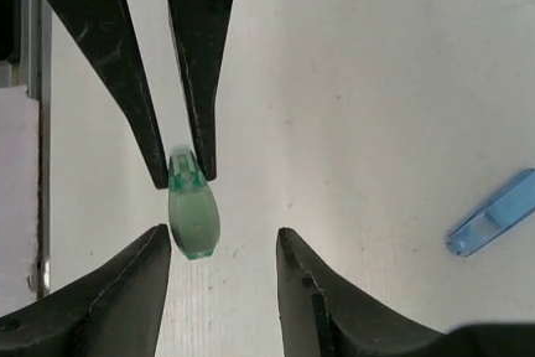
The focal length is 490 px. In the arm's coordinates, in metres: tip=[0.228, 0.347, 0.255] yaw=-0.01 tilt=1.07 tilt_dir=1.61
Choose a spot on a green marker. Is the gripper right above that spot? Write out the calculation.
Green marker: at (195, 220)
Going straight down, the gripper lands at: (222, 237)
Gap right in the image: about -0.007 m
Gap up in the image: about 0.004 m
Image right, in the arm's axes = (cos(yaw), sin(yaw)) = (cos(-0.01), sin(-0.01)) = (1.000, -0.010)
Image up, in the arm's axes = (-sin(yaw), cos(yaw)) = (0.010, 1.000)
Move = gap right * image right + gap up * image up = -0.007 * (1.000, -0.010) + 0.004 * (0.010, 1.000) = (-0.007, 0.004) m
Target = tip + move = (0.228, 0.347) + (-0.007, 0.004) = (0.221, 0.351) m
Distance to move = sqrt((-0.007)^2 + 0.004^2) = 0.008 m
Lined up (within 0.02 m)? 0.008 < 0.02, so yes
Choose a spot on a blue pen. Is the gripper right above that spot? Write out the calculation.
Blue pen: at (530, 189)
Going straight down, the gripper lands at: (222, 237)
Gap right in the image: about 0.194 m
Gap up in the image: about 0.049 m
Image right, in the arm's axes = (cos(yaw), sin(yaw)) = (cos(-0.01), sin(-0.01)) = (1.000, -0.010)
Image up, in the arm's axes = (-sin(yaw), cos(yaw)) = (0.010, 1.000)
Move = gap right * image right + gap up * image up = 0.194 * (1.000, -0.010) + 0.049 * (0.010, 1.000) = (0.194, 0.047) m
Target = tip + move = (0.228, 0.347) + (0.194, 0.047) = (0.422, 0.394) m
Distance to move = sqrt(0.194^2 + 0.047^2) = 0.200 m
Lined up (within 0.02 m)? 0.200 >= 0.02, so no
